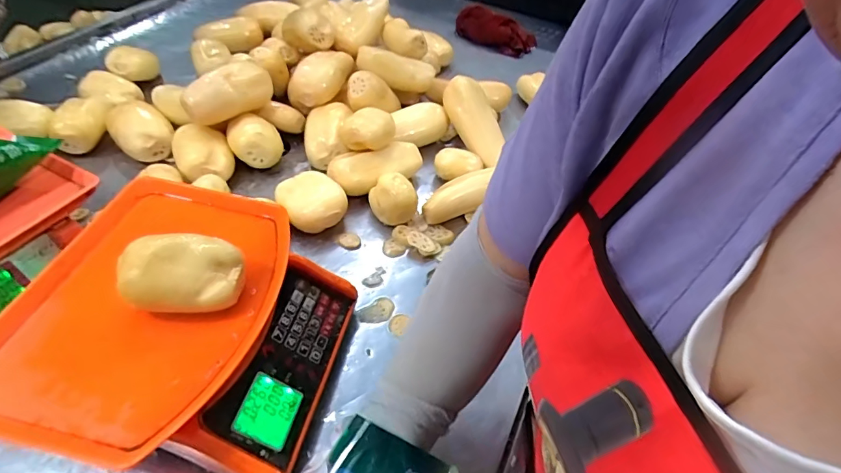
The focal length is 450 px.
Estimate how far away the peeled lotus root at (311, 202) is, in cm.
66.4
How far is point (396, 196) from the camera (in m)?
0.644
